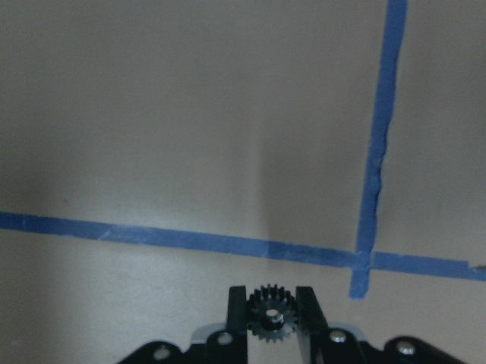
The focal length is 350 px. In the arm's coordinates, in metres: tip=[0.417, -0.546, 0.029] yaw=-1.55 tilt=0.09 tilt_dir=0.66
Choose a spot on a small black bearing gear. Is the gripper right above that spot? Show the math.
Small black bearing gear: pixel (272, 312)
Where the gripper would land: (270, 308)
Gap right in the picture ≈ 0.000 m
Gap up in the picture ≈ 0.005 m
Picture right, in the arm's axes = (cos(yaw), sin(yaw)) = (cos(-1.55), sin(-1.55)) = (0.021, -1.000)
Picture up, in the arm's axes = (-sin(yaw), cos(yaw)) = (1.000, 0.021)
Move = gap right × picture right + gap up × picture up = 0.000 × (0.021, -1.000) + 0.005 × (1.000, 0.021) = (0.005, 0.000) m
Goal = tip + move = (0.417, -0.546) + (0.005, 0.000) = (0.422, -0.546) m
Distance to move = √(0.005² + 0.000²) = 0.005 m
Lined up (within 0.02 m)? 0.005 < 0.02, so yes
